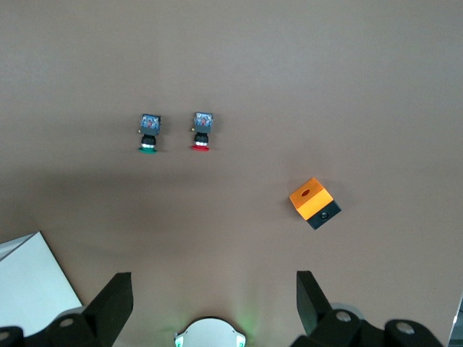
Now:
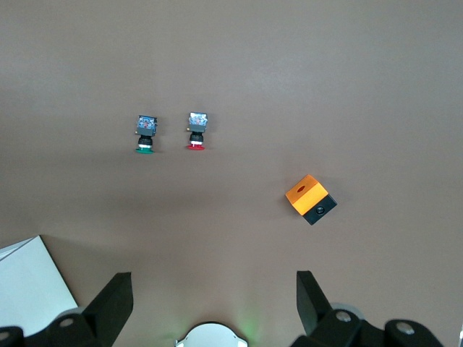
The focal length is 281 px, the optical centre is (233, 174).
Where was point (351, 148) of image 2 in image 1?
[358, 153]
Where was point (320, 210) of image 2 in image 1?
[324, 215]
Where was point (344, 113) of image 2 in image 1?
[353, 117]
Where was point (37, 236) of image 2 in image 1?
[37, 232]
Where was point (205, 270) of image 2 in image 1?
[206, 268]
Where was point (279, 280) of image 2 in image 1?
[279, 279]
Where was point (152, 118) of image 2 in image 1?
[156, 118]
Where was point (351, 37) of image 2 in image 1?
[365, 38]
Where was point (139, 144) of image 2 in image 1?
[142, 144]
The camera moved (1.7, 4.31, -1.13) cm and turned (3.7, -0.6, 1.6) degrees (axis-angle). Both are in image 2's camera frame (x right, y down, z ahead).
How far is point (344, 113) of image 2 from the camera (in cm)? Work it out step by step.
Same point in image 1: (353, 117)
Lens distortion: small
With the camera's turn undone = (353, 117) rotated by (-3.7, 0.6, -1.6) degrees = (354, 132)
Disparity in y = 132 - 113 = 19 px
Pixels from centre = 132 - 174 = -42 px
Depth = (focal length * move down - pixels from centre * move ahead) / disparity = (281 * 4.31 - (-42) * (-1.13)) / 19 = (1211.11 - 47.46) / 19 = 1163.65 / 19 = 61.2 cm
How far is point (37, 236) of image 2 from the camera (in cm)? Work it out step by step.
Same point in image 1: (37, 232)
Lens distortion: small
With the camera's turn undone = (37, 232) rotated by (-3.7, 0.6, -1.6) degrees = (40, 256)
Disparity in y = 256 - 236 = 20 px
Pixels from centre = 256 - 174 = 82 px
Depth = (focal length * move down - pixels from centre * move ahead) / disparity = (281 * 4.31 - 82 * (-1.13)) / 20 = (1211.11 - (-92.66)) / 20 = 1303.77 / 20 = 65.2 cm
